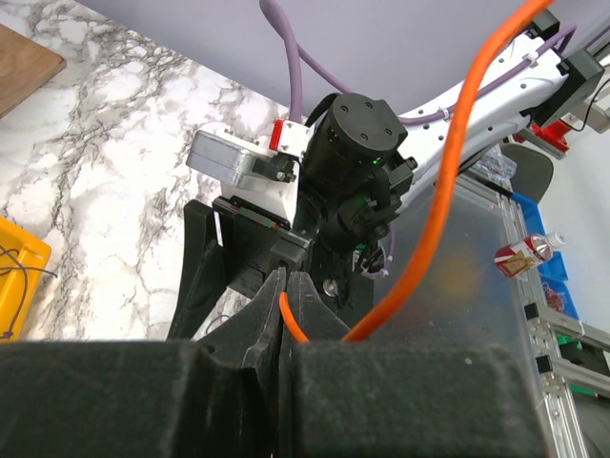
How long would a straight line from the surface at x=25, y=149 to the surface at x=74, y=296 be? In inches, please. Just the number. 8.1
The surface at x=25, y=149 is how far from the camera? In inches, please. Just the number. 18.2
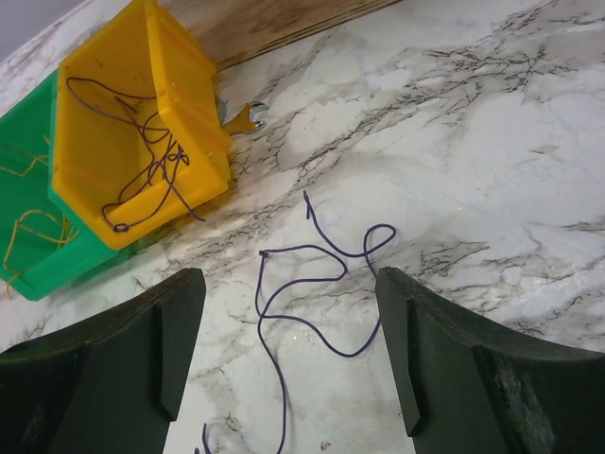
How long would a straight line from the surface at x=138, y=398 to the surface at x=523, y=237 be? In inches, please. Just the number. 8.2
The surface at x=447, y=242 is how far from the camera? In inches, please. Just the number. 9.0
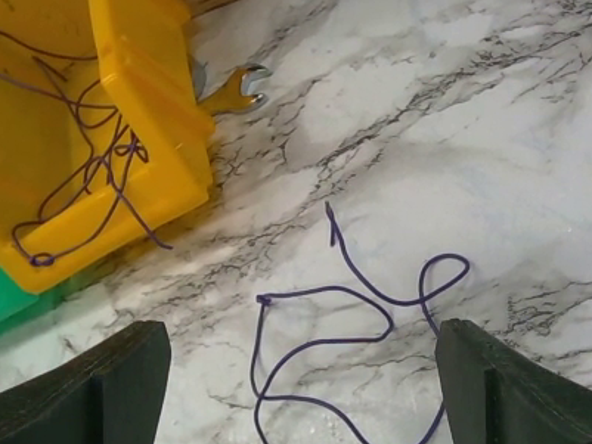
How long would a straight line from the surface at x=533, y=375 to the surface at x=47, y=254 be? In inches, please. Just the number. 10.3
The surface at x=81, y=236 is how far from the camera? In inches, please. Just the number. 11.5
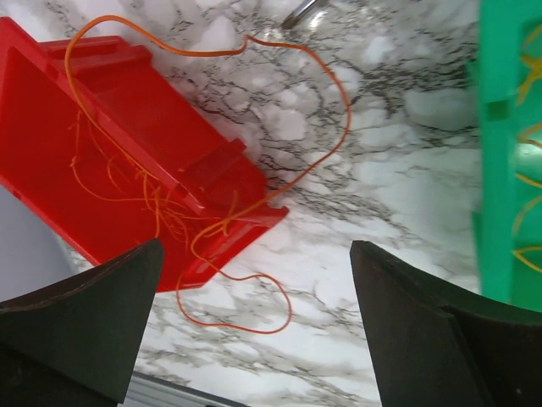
How long would a straight line from the surface at x=387, y=322 to the surface at x=290, y=331 be? In inches, please. Just the number. 9.1
The surface at x=36, y=371 is how far from the camera? In inches, please. Just the number. 2.7
